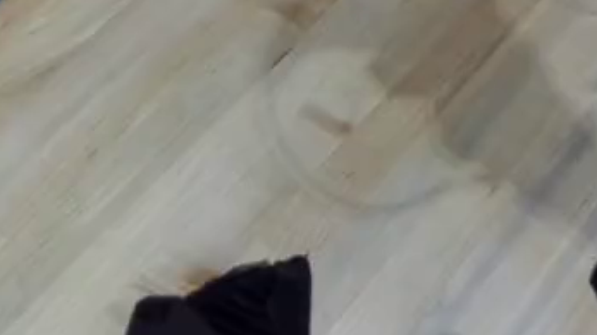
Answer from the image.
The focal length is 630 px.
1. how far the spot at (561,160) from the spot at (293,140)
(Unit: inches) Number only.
8.8
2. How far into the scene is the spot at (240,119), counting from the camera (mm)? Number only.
529
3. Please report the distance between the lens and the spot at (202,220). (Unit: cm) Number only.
49.4
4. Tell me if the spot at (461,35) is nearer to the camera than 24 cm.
no
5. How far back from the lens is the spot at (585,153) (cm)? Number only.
52.2
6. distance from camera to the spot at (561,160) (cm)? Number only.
51.9
